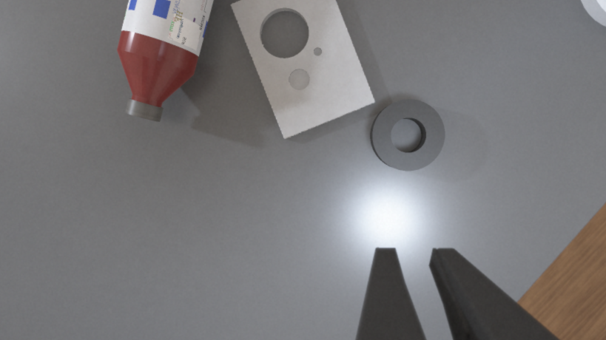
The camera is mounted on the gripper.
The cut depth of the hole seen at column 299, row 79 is 0.3 cm.
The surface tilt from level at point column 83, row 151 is 0°.
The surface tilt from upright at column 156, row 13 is 81°.
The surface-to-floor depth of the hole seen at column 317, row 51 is 0.4 cm.
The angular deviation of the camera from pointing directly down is 5°.
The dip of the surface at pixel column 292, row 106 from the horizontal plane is 0°.
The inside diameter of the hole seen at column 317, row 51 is 0.8 cm.
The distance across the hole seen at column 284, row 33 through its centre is 4.6 cm.
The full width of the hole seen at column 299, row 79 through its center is 2.0 cm.
